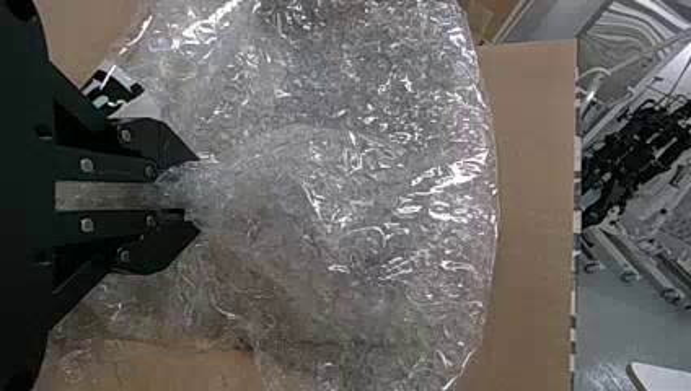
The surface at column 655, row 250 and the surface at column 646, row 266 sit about 65.6cm from each other.
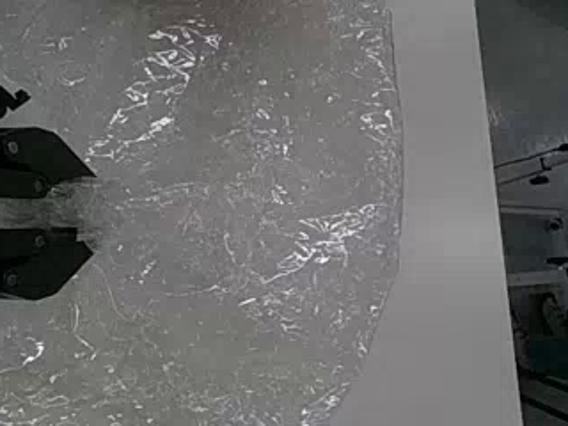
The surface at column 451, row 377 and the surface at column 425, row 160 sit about 19.3cm from each other.
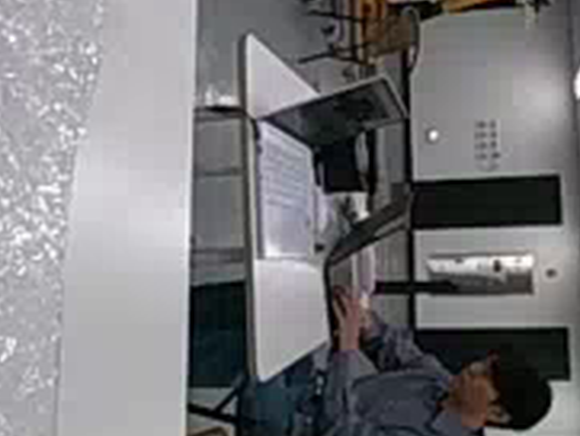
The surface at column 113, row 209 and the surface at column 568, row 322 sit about 795.6cm from each other.
